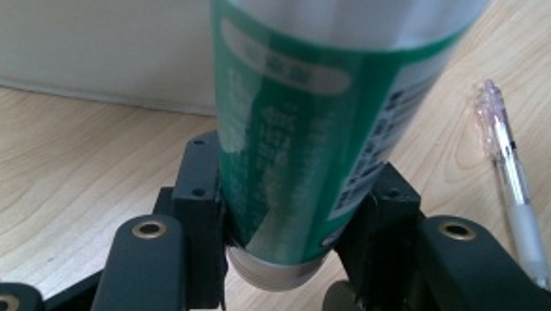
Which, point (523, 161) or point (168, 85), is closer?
point (168, 85)

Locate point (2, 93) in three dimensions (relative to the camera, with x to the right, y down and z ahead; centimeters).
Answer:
(-14.1, -3.2, 19.9)

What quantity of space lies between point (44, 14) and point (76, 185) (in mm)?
75

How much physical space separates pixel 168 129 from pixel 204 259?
141 mm

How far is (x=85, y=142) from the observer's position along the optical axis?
0.19 m

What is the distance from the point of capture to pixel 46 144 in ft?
0.62

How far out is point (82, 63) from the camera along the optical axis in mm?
181

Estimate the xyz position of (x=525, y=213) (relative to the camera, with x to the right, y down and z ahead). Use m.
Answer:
(0.127, 0.030, 0.220)

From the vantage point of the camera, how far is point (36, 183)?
0.18m

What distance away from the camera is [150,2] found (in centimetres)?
15.0

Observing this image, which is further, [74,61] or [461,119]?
[461,119]

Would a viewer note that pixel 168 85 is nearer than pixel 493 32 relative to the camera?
Yes

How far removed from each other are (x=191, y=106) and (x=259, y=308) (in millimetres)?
105

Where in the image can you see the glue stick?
[308,123]

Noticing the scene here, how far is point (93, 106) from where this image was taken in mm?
207

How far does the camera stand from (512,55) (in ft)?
1.04

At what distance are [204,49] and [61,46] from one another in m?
0.06

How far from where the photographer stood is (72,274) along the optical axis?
159 mm
